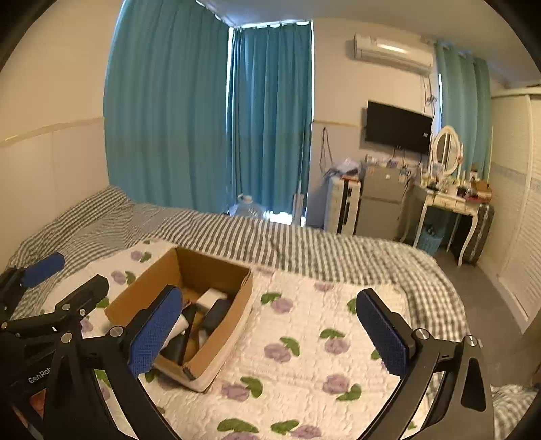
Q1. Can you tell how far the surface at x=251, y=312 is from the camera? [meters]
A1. approx. 0.394 m

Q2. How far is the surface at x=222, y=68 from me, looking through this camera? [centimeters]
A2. approx. 171.0 cm

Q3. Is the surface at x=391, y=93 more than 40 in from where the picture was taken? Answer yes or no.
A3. yes

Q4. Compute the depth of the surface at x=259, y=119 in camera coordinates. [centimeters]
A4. approx. 210.7 cm

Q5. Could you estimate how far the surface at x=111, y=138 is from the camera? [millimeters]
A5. approx. 867 mm

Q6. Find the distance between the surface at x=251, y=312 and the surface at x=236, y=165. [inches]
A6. approx. 85.7 in

